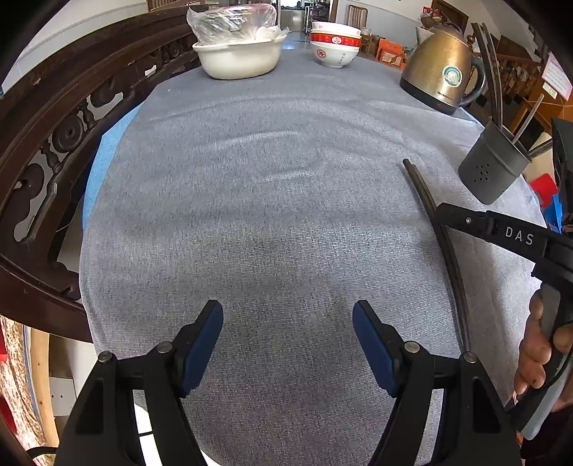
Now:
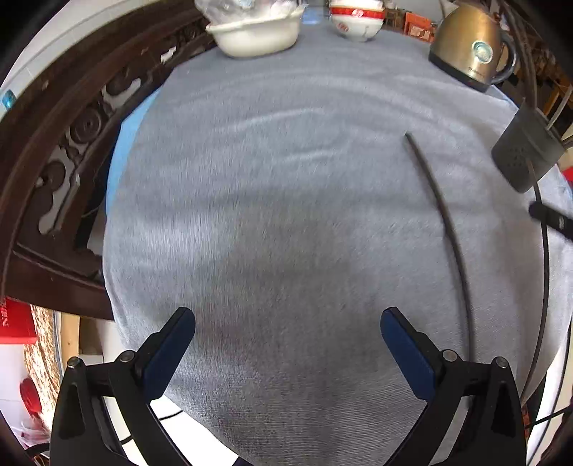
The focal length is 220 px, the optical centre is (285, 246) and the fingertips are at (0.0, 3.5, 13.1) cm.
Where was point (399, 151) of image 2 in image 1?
[371, 172]
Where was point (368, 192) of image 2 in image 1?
[343, 210]
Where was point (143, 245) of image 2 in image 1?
[123, 259]
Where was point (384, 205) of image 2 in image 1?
[359, 221]
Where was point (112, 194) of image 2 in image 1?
[91, 208]
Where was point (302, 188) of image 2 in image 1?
[281, 206]
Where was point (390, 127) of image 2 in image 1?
[362, 149]
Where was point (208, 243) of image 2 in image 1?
[191, 257]
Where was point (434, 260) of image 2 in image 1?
[409, 270]
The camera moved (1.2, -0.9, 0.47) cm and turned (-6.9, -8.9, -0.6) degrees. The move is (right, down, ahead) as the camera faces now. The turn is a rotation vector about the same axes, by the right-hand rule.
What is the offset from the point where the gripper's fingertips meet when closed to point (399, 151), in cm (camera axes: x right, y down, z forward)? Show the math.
Match in image 1: (371, 172)
Lens distortion: too large to triangulate
Depth by eye ≈ 17.5 cm
Right of the camera ≈ 10.7 cm
Down from the camera ≈ -8.9 cm
Offset = (right, down, depth) − fingertips = (10.7, -8.9, 17.5) − (0.0, 3.5, 13.1) = (10.7, -12.4, 4.4) cm
If I closed now, would that point be between the fingertips? no
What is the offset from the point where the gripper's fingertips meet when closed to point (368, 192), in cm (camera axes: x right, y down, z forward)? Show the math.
Match in image 1: (343, 210)
Lens distortion: too large to triangulate
Depth by eye ≈ 16.2 cm
Right of the camera ≈ 6.5 cm
Down from the camera ≈ -4.2 cm
Offset = (right, down, depth) − fingertips = (6.5, -4.2, 16.2) − (0.0, 3.5, 13.1) = (6.5, -7.7, 3.1) cm
If I closed now, would that point be between the fingertips? no
